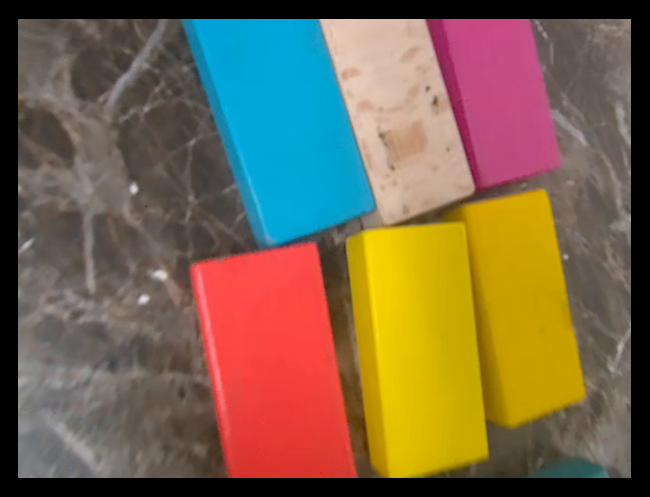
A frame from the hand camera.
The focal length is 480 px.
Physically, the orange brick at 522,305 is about 6.0 cm in length.
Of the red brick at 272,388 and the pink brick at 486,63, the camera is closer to the red brick.
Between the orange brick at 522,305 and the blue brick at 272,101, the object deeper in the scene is the orange brick.
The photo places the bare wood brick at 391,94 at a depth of 12.3 cm.
